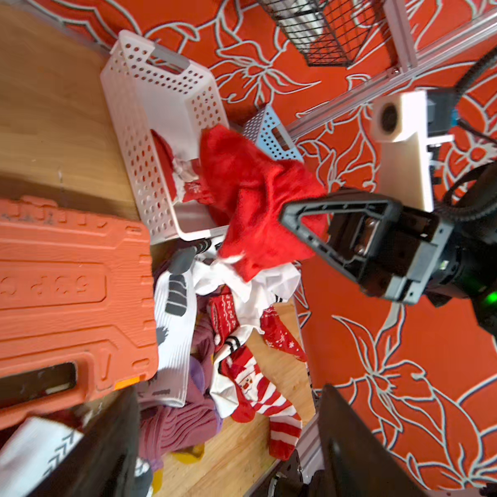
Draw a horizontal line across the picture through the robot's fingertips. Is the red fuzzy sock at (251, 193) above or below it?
In the picture, the red fuzzy sock at (251, 193) is above the robot's fingertips.

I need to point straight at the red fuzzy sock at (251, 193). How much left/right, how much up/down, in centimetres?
1.9 cm right and 2.2 cm up, roughly.

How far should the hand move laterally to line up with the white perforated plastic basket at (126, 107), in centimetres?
Estimate: 14.6 cm left.

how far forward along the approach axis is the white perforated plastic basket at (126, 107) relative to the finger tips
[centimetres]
38.1 cm along the approach axis.

